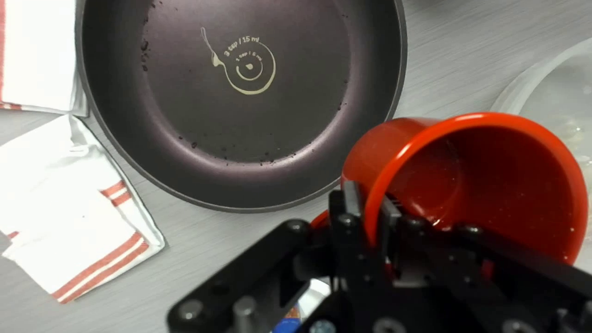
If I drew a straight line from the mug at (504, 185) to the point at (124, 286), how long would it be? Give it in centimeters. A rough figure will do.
Approximately 46 cm.
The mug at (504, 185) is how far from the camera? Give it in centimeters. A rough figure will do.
Approximately 18 cm.
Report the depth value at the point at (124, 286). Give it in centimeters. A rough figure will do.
Approximately 45 cm.
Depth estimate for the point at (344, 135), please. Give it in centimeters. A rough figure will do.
Approximately 40 cm.
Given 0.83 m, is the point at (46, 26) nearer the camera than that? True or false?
True.
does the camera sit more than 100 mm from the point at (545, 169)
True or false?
True.
